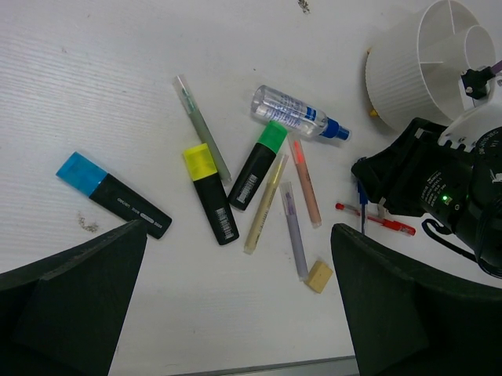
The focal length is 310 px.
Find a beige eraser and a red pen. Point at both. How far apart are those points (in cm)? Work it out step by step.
Beige eraser: pixel (319, 274), depth ~ 36.6 cm
Red pen: pixel (393, 225), depth ~ 42.4 cm
Gap in the image plane ~ 12.8 cm
Depth gap = 42.4 - 36.6 = 5.8 cm
Total distance = sqrt(gap in the image plane**2 + depth gap**2) = sqrt(12.8**2 + 5.8**2) = 14.1 cm
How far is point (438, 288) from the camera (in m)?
0.070
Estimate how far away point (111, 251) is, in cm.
11.4
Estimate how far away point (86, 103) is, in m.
0.275
